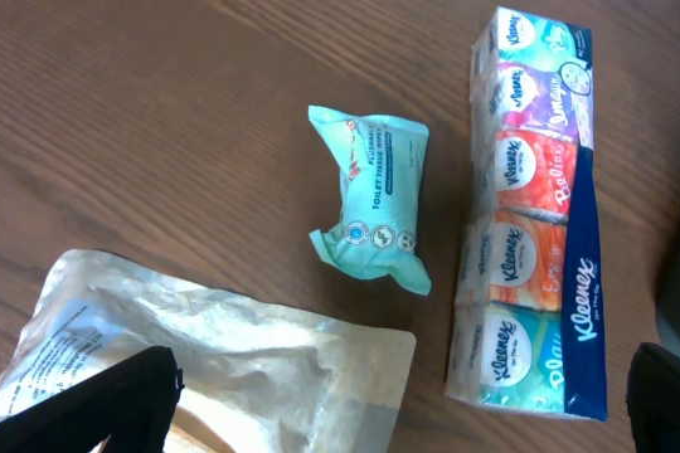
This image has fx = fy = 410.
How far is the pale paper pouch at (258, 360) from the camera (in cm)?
22.7
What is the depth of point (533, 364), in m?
0.206
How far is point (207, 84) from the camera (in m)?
0.308
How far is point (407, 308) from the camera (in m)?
0.268
